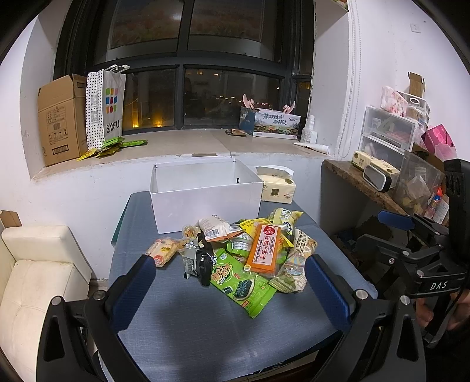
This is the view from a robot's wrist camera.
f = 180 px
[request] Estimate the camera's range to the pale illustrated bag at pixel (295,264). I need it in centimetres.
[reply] 34.2 cm.
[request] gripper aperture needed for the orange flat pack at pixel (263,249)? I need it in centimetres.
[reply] 5.5 cm.
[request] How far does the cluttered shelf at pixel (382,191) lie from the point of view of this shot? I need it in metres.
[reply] 0.513 m.
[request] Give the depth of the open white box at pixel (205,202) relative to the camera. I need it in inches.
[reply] 17.3 in.
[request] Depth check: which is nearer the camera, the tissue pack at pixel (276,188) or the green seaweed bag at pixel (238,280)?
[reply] The green seaweed bag.
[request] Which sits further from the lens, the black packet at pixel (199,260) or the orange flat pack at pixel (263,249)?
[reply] The orange flat pack.
